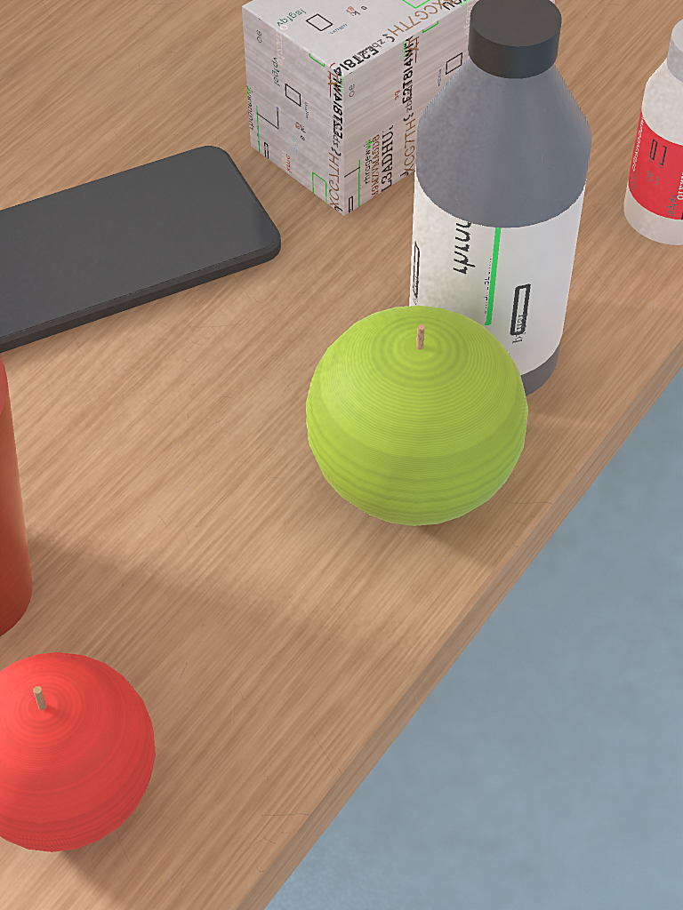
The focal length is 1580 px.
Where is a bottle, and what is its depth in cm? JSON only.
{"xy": [502, 186], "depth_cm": 53.8}
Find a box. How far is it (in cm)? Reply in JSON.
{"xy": [348, 86], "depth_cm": 63.9}
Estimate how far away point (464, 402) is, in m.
0.540
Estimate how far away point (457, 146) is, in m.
0.539
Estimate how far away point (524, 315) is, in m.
0.589
